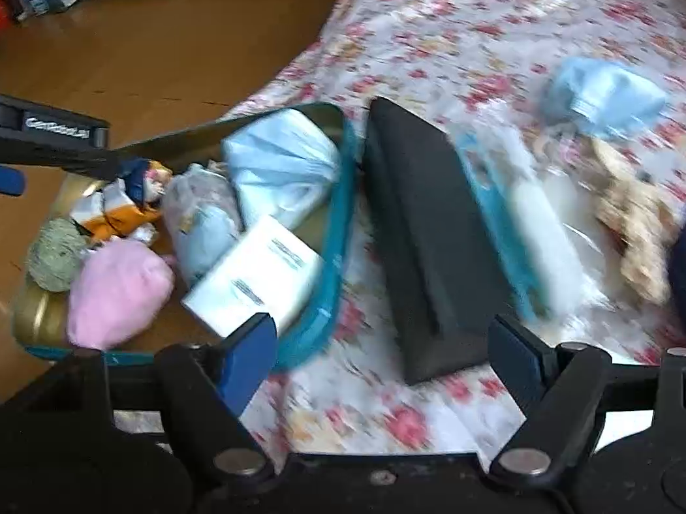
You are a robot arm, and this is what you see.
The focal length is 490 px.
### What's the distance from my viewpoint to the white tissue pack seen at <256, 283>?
0.257 m

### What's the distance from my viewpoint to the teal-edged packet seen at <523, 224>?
0.264 m

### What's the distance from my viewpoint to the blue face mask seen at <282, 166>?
0.304 m

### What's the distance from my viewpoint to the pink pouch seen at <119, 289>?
0.266 m

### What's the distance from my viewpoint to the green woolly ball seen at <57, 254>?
0.324 m

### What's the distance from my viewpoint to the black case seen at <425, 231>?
0.228 m

